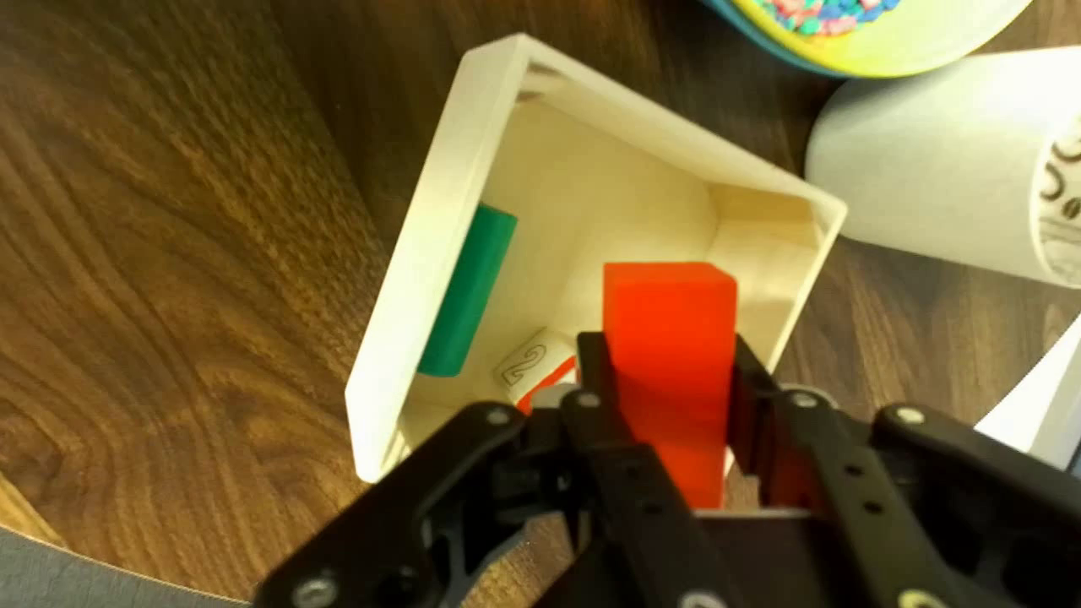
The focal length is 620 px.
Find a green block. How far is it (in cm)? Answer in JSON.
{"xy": [469, 292], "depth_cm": 21.5}
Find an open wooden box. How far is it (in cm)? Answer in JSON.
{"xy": [421, 240], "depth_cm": 19.6}
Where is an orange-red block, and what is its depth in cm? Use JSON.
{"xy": [672, 322], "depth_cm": 14.7}
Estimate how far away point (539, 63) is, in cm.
16.3
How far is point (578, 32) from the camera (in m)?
0.229
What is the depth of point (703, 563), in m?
0.075
